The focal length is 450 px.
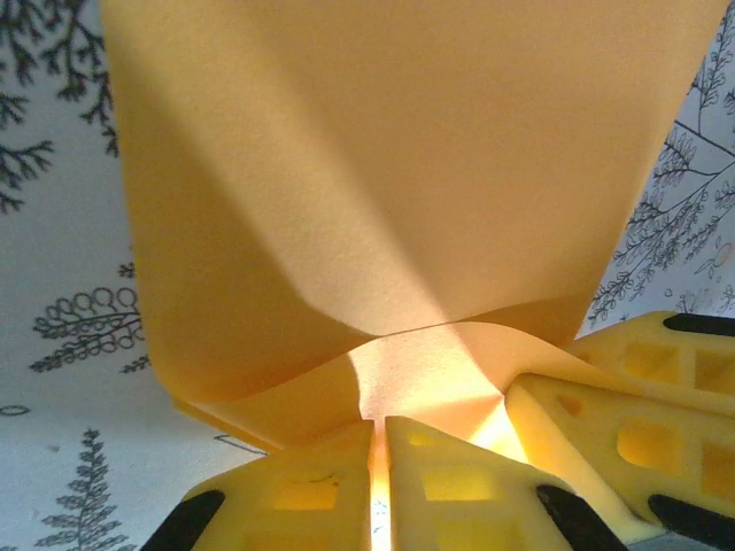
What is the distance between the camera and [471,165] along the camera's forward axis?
0.254 ft

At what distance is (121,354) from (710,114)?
13.7 centimetres

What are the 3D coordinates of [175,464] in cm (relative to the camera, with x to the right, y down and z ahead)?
(-3.3, 3.1, 7.4)

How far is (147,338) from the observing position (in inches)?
2.45

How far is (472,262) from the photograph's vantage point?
0.087 metres

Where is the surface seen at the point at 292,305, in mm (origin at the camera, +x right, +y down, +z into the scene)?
(-13, 5, 71)

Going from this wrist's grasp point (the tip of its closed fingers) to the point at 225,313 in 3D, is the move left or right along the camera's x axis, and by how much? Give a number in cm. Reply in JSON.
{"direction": "left", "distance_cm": 2.3}

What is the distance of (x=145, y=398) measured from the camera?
0.066 meters

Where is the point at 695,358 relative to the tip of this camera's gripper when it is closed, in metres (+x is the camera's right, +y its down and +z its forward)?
(0.067, -0.017, 0.000)

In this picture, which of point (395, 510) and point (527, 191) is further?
point (527, 191)

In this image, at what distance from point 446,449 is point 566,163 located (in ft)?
0.195

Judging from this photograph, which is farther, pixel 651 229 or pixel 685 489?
pixel 651 229

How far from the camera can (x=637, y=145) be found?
0.098m

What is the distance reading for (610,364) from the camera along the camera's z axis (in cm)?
9.9

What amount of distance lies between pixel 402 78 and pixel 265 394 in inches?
2.15

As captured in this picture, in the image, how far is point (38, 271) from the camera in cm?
5.2

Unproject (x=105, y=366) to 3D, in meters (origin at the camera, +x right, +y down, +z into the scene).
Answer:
(-0.037, 0.012, 0.061)

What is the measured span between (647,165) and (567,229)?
0.026 m

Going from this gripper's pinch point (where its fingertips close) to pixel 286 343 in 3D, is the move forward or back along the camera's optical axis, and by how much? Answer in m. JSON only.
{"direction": "back", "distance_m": 0.020}

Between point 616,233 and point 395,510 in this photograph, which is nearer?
point 395,510

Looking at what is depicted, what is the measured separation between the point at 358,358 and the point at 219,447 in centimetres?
2.8

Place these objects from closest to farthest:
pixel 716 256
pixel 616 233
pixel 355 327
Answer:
1. pixel 355 327
2. pixel 616 233
3. pixel 716 256

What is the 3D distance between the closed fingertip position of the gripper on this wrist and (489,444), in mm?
38

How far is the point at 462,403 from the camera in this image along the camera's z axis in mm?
104

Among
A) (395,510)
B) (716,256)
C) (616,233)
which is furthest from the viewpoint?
(716,256)

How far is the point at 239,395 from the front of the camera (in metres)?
0.073
